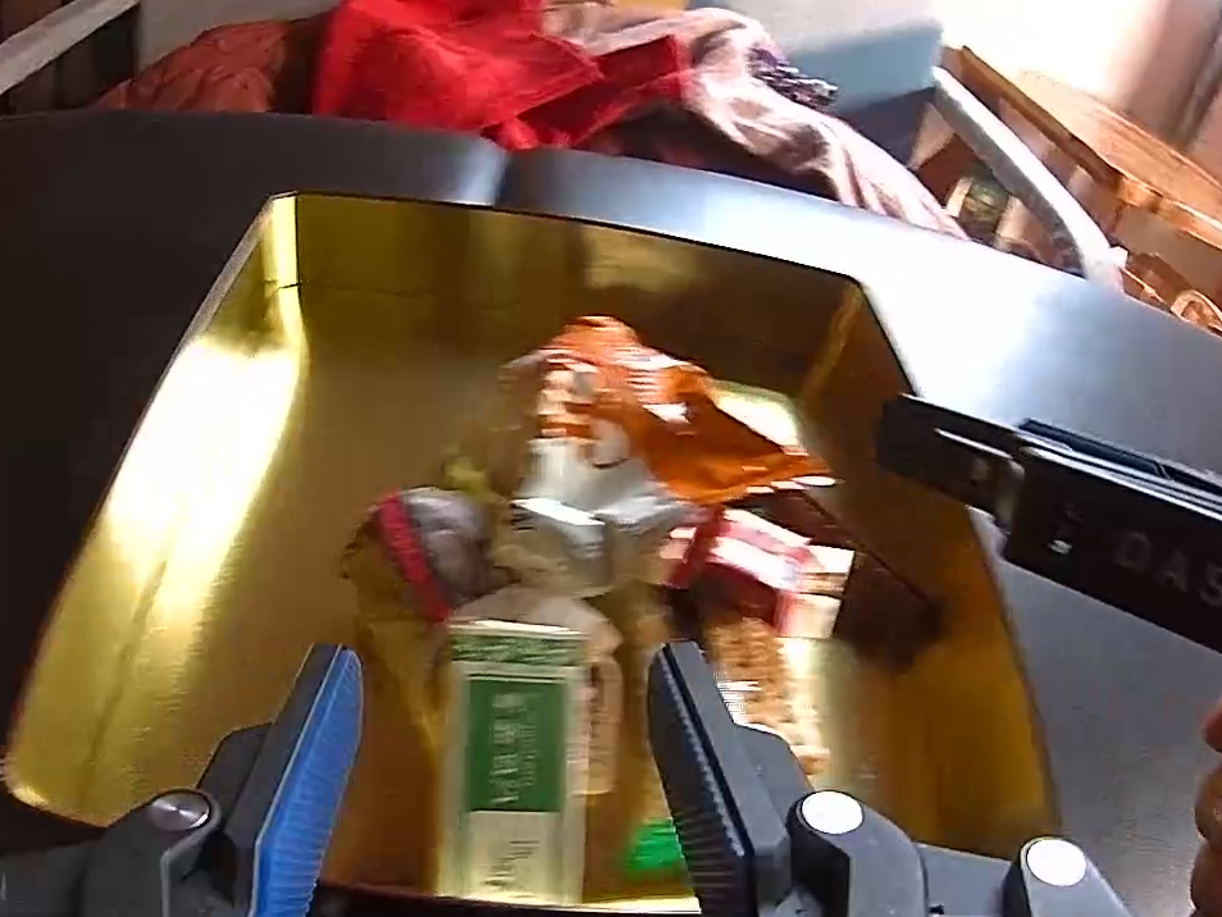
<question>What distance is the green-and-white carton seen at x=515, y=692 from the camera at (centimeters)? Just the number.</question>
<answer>17.9</answer>
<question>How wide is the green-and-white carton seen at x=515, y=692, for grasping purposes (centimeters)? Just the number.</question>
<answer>3.2</answer>
